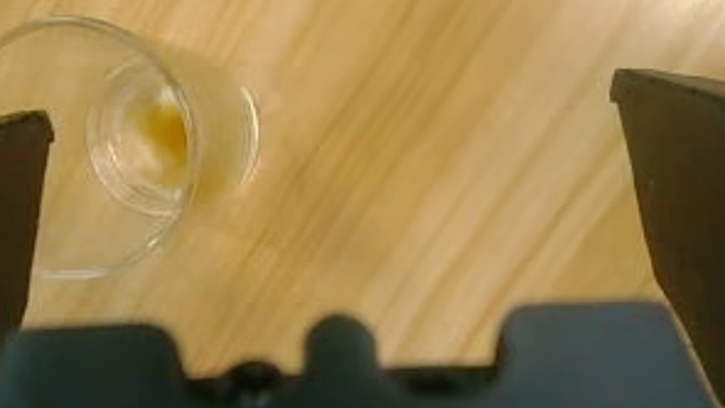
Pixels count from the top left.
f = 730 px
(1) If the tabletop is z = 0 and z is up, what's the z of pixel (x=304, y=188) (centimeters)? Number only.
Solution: 0.0
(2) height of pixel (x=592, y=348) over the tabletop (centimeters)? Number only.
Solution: 21.3
